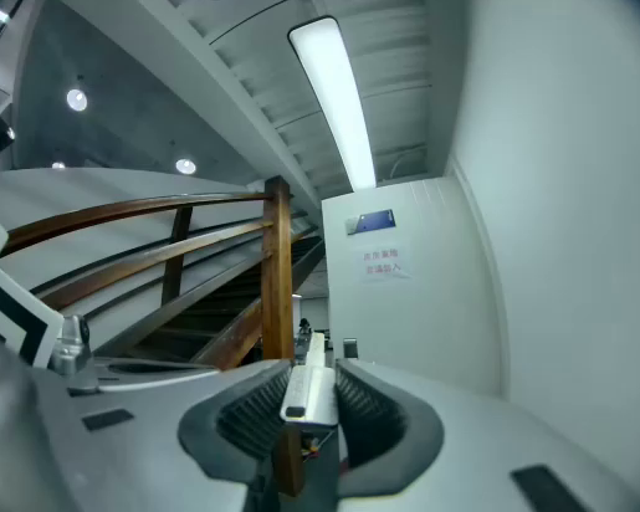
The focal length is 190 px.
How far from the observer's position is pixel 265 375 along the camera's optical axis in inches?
3.17

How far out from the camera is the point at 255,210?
3.07 m

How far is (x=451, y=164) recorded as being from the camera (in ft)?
3.13

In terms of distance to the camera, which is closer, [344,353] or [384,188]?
[344,353]

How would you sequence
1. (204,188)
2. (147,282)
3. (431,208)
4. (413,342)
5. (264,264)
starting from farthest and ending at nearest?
(204,188)
(147,282)
(264,264)
(431,208)
(413,342)

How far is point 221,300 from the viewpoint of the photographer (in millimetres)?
1386

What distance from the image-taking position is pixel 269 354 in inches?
39.04

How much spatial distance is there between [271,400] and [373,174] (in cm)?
144.6

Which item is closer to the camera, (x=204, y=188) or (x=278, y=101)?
(x=278, y=101)

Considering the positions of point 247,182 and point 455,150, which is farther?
point 247,182

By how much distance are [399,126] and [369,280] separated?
1174 mm

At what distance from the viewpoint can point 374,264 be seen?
0.96 meters

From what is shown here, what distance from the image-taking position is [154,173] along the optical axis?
5.159 feet

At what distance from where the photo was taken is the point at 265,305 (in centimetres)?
109.1

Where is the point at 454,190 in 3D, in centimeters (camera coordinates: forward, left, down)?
(92.0, -76.3, -37.8)

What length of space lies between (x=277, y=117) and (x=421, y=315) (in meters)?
1.49

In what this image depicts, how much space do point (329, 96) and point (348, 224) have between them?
0.68 metres

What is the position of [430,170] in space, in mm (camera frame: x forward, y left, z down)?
(1358, -907, -706)

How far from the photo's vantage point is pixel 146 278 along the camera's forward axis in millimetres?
1417

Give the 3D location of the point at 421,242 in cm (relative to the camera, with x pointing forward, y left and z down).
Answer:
(91.2, -52.9, -7.1)

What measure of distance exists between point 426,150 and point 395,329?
4.886 ft

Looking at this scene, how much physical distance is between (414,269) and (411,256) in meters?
0.07

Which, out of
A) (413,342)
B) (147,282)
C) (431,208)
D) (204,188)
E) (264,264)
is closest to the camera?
(413,342)
